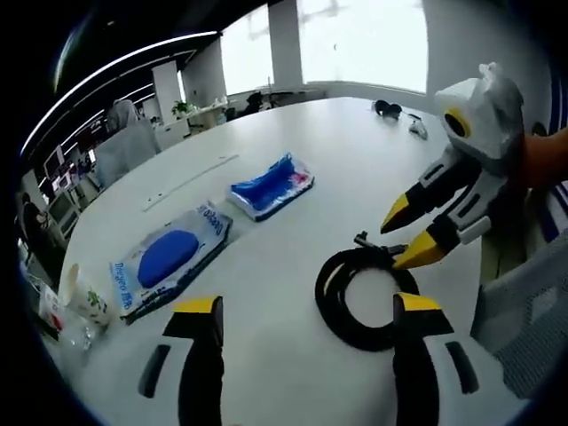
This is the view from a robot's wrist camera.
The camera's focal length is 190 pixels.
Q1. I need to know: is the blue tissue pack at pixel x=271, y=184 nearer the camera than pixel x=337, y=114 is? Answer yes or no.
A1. Yes

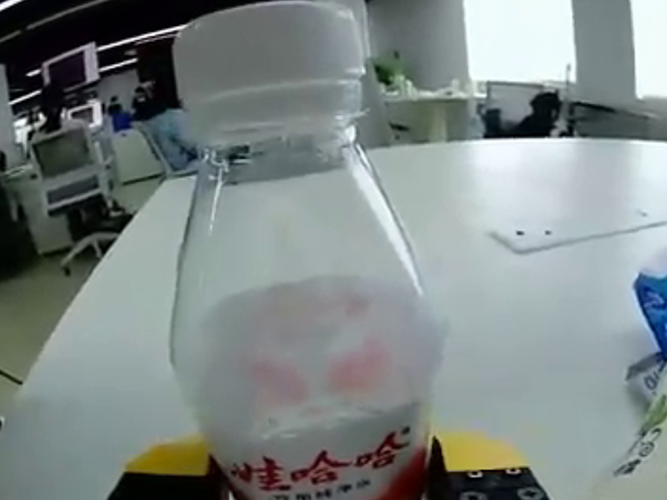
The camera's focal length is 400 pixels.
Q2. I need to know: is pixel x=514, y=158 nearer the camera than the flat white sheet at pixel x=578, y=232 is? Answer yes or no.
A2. No

